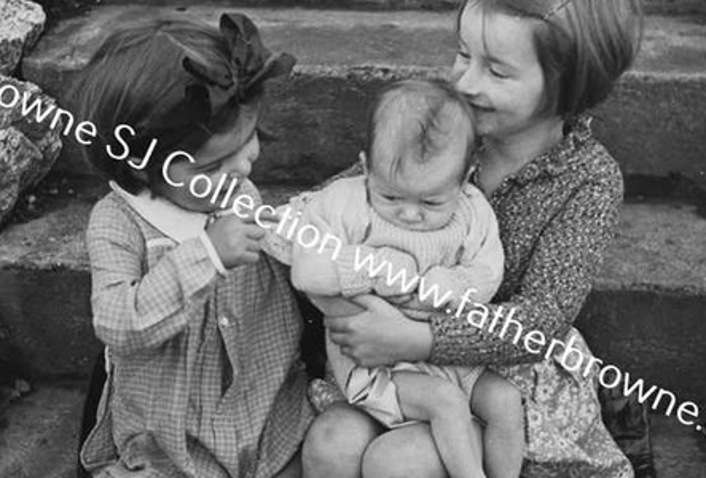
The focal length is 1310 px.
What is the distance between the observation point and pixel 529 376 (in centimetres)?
239

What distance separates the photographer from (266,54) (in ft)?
7.35

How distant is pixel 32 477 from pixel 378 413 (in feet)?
2.61

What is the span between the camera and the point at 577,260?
2352 millimetres

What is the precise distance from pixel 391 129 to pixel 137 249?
490 millimetres

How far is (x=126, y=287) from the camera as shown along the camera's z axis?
2.19 m

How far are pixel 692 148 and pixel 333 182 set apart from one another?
943mm

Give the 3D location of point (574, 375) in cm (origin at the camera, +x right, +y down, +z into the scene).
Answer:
(41, 25, 242)

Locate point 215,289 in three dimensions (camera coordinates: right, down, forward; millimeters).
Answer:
(-244, 90, 2331)

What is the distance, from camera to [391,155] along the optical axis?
2.16 m

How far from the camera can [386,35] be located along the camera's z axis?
10.1ft

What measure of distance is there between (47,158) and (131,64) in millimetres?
909

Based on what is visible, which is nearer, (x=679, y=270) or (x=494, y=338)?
(x=494, y=338)

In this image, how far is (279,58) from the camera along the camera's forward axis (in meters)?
2.22

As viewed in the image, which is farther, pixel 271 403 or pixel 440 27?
pixel 440 27

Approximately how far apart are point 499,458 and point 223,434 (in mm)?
492

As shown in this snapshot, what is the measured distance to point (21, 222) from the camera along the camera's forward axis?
294cm

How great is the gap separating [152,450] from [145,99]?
0.66 metres

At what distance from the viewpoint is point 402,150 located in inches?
84.7

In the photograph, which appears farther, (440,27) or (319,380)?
(440,27)

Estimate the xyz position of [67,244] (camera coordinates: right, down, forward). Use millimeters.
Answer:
(-619, 12, 2831)
